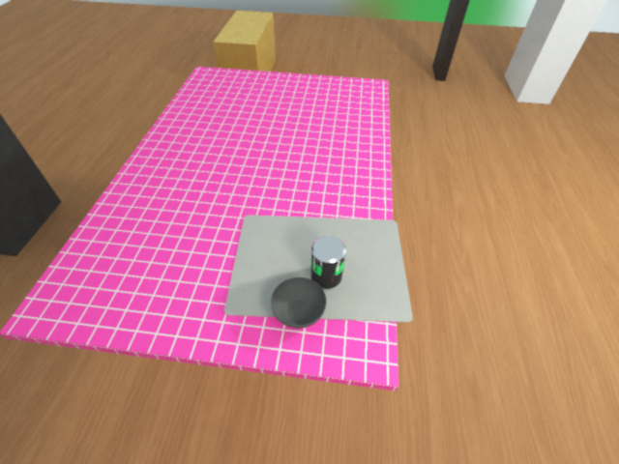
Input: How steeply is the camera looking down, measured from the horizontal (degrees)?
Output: 49 deg
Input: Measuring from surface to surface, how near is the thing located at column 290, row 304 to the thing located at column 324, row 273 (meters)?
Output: 0.014 meters
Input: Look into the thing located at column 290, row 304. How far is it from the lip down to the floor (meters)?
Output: 0.040 meters
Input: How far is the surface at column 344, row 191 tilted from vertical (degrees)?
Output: 90 deg
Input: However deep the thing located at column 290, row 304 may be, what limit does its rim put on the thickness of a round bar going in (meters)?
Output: 0.116 meters
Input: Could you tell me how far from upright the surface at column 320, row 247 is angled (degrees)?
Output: 90 deg
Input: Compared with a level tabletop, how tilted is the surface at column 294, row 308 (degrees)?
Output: 0 deg
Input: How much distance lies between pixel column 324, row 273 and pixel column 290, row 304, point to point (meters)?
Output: 0.105 meters
